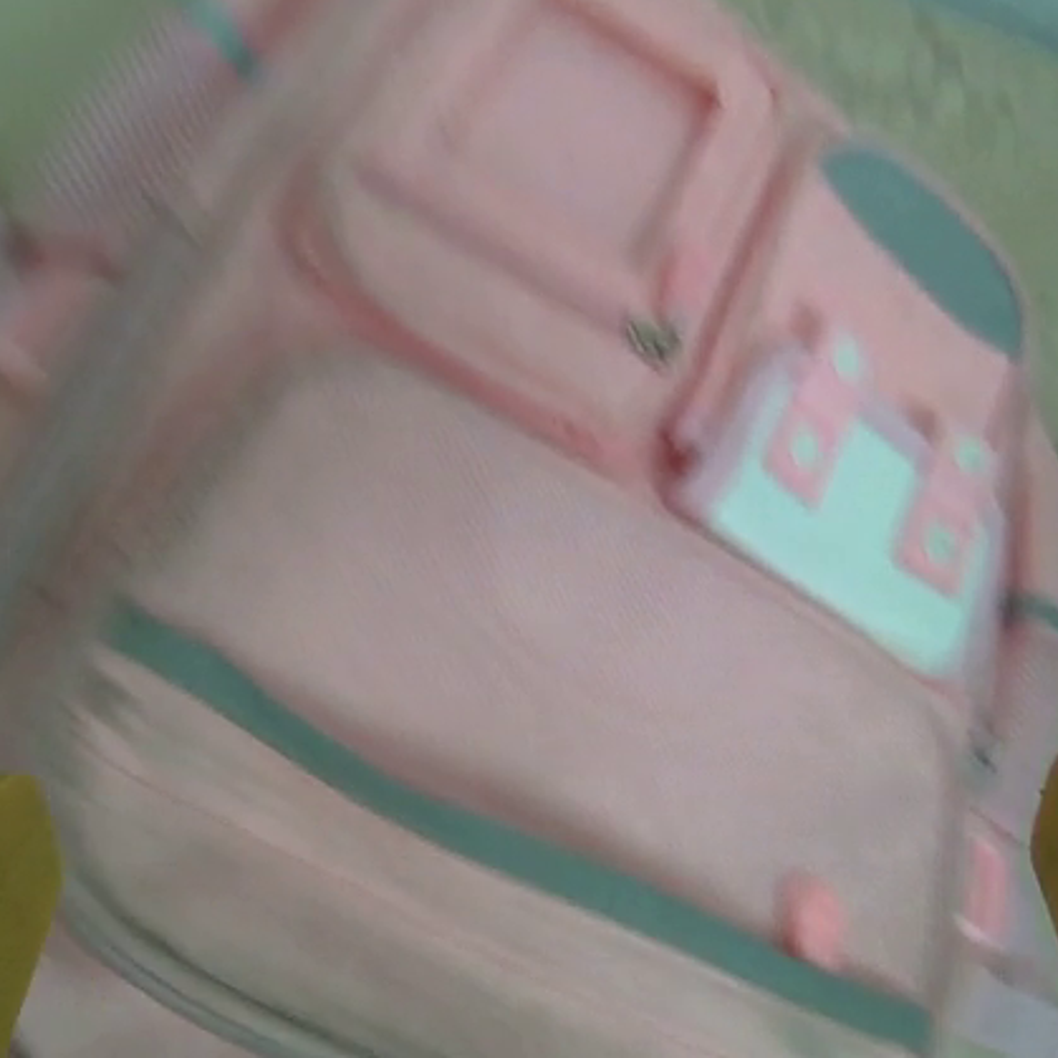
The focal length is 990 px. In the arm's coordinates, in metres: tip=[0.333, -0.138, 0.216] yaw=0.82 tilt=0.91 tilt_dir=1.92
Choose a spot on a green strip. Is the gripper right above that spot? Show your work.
Green strip: at (190, 665)
Spot straight below the gripper: (213, 786)
Error right in the picture ≈ -0.007 m
Error up in the picture ≈ 0.024 m
Picture right, in the arm's axes = (cos(yaw), sin(yaw)) = (cos(0.82), sin(0.82)) = (0.682, 0.731)
Picture up, in the arm's axes = (-sin(yaw), cos(yaw)) = (-0.731, 0.682)
Move = error right * picture right + error up * picture up = -0.007 * (0.682, 0.731) + 0.024 * (-0.731, 0.682) = (-0.022, 0.011) m
New position = tip + move = (0.333, -0.138) + (-0.022, 0.011) = (0.311, -0.127) m
Distance to move = sqrt((-0.022)^2 + 0.011^2) = 0.025 m
Lined up (within 0.02 m)? 0.025 >= 0.02, so no
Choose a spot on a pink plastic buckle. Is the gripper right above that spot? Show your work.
Pink plastic buckle: at (824, 407)
Spot straight below the gripper: (213, 786)
Error right in the picture ≈ 0.168 m
Error up in the picture ≈ 0.109 m
Picture right, in the arm's axes = (cos(yaw), sin(yaw)) = (cos(0.82), sin(0.82)) = (0.682, 0.731)
Picture up, in the arm's axes = (-sin(yaw), cos(yaw)) = (-0.731, 0.682)
Move = error right * picture right + error up * picture up = 0.168 * (0.682, 0.731) + 0.109 * (-0.731, 0.682) = (0.035, 0.197) m
New position = tip + move = (0.333, -0.138) + (0.035, 0.197) = (0.368, 0.059) m
Distance to move = sqrt(0.035^2 + 0.197^2) = 0.200 m
Lined up (within 0.02 m)? 0.200 >= 0.02, so no
